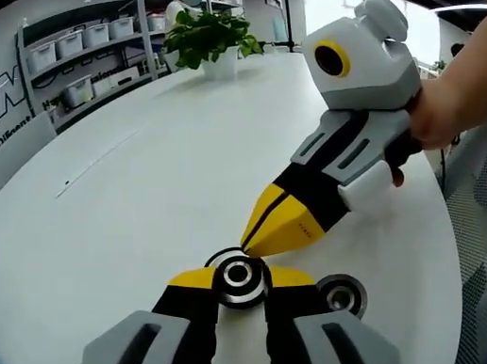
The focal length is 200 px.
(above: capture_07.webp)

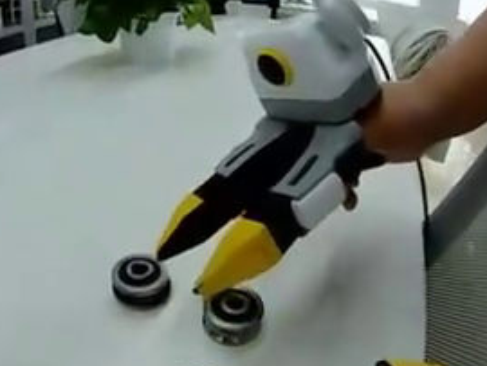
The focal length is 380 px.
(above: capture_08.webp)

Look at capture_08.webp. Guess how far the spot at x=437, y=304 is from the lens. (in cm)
31.8 centimetres.

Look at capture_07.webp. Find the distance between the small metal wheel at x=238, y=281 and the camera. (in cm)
12.3 centimetres.

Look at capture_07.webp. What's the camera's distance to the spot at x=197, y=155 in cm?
28.0 centimetres.

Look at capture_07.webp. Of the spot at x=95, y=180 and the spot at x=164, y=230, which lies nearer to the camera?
The spot at x=164, y=230.

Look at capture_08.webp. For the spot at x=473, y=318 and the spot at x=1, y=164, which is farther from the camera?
The spot at x=1, y=164.

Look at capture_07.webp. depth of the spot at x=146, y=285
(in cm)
13.9 centimetres.

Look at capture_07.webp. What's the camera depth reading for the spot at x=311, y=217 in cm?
10.2 centimetres.

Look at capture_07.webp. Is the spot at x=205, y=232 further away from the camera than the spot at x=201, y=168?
No.

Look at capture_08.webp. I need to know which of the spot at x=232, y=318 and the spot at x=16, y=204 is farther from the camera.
The spot at x=16, y=204.

